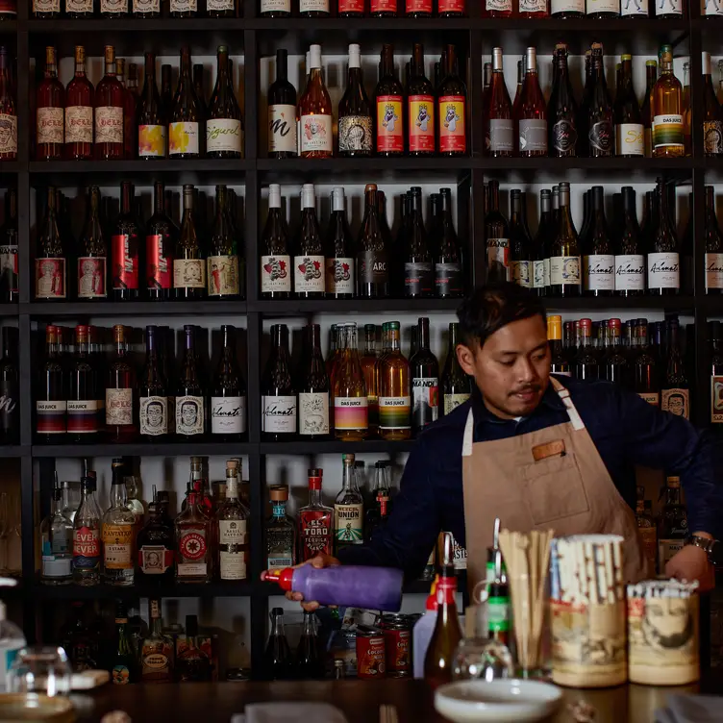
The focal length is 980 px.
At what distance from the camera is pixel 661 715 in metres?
1.07

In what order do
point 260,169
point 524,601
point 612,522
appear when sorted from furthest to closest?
point 260,169 > point 612,522 > point 524,601

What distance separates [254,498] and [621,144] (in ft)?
4.15

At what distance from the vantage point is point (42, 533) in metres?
2.49

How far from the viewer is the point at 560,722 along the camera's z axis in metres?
1.08

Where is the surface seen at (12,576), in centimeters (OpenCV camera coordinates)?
(-86, 53, 243)

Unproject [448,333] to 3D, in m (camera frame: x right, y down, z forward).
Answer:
(0.23, -0.08, 2.61)

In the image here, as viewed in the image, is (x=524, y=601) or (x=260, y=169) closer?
(x=524, y=601)

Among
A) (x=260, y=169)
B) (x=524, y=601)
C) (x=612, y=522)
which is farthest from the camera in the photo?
(x=260, y=169)

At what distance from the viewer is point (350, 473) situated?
2482mm

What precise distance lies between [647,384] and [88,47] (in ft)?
5.50

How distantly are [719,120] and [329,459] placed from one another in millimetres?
1341

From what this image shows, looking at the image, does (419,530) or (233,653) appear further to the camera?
(233,653)

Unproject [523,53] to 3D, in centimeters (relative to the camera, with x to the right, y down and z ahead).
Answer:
(43, -81, 258)

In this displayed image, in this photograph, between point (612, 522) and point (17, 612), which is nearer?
point (612, 522)

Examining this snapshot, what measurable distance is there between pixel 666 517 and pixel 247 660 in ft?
3.79

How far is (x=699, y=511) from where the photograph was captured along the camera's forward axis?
1716 mm

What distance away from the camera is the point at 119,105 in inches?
97.5

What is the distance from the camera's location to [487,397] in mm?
1827

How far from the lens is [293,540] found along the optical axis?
244 cm

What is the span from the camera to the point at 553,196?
8.53 ft

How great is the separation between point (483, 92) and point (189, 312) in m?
0.95

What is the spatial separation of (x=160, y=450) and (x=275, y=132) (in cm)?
83
